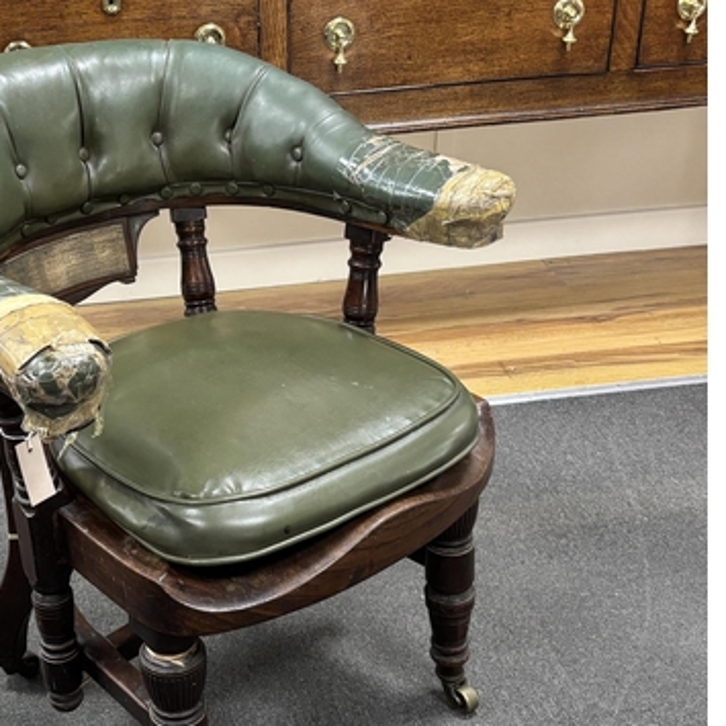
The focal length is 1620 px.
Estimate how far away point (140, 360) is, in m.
1.706
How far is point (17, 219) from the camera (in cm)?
173.7
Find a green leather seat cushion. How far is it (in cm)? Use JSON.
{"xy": [260, 430], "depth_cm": 157.0}
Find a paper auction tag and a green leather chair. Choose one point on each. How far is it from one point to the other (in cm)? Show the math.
Paper auction tag: at (35, 469), depth ≈ 154.9 cm
Green leather chair: at (189, 397), depth ≈ 162.6 cm
Gap across the image ≈ 16.2 cm
Depth gap = 162.6 - 154.9 = 7.7 cm
Total distance = √(gap across the image² + depth gap²) = √(16.2² + 7.7²) = 17.9 cm
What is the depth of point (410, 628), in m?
2.037
